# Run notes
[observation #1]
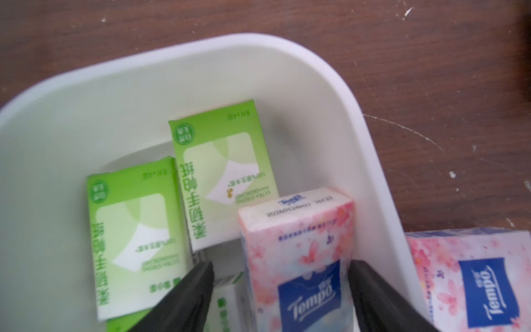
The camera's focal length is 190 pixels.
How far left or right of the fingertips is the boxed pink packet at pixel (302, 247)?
Right: 9 mm
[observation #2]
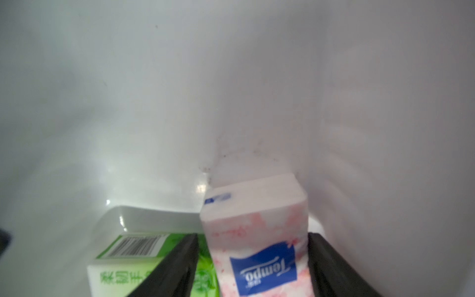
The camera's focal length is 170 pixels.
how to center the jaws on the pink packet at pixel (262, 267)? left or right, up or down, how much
Right: 6 mm; down: 0 mm
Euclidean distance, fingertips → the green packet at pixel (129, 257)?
~68 mm
